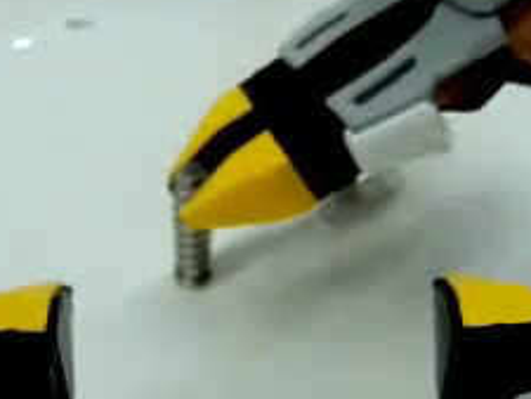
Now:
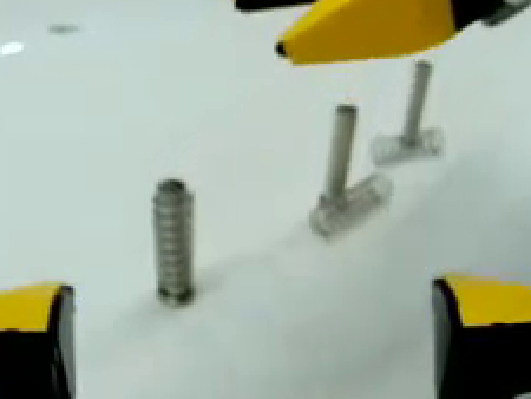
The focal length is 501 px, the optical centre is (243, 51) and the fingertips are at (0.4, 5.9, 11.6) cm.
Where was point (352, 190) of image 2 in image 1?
[364, 182]
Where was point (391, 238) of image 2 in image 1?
[402, 231]
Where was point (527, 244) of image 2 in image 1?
out of view
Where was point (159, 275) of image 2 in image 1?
[176, 258]
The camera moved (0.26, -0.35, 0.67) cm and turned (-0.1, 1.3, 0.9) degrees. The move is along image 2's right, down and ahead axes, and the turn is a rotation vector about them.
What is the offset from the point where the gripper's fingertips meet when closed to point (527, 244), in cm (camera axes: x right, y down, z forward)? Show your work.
Match in image 1: out of view, so can't triangulate
Depth by eye ≈ 21.7 cm
Right of the camera ≈ 14.8 cm
Down from the camera ≈ 10.1 cm
Offset = (right, down, depth) − fingertips = (14.8, 10.1, 21.7) − (0.4, 5.9, 11.6) = (14.4, 4.2, 10.1) cm
Between the fingers? no
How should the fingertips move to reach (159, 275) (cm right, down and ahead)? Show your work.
Match in image 1: (176, 258)
Lens distortion: too large to triangulate
Depth by eye ≈ 18.2 cm
Right of the camera ≈ -3.3 cm
Down from the camera ≈ 8.8 cm
Offset = (right, down, depth) − fingertips = (-3.3, 8.8, 18.2) − (0.4, 5.9, 11.6) = (-3.7, 2.9, 6.6) cm
Between the fingers? no
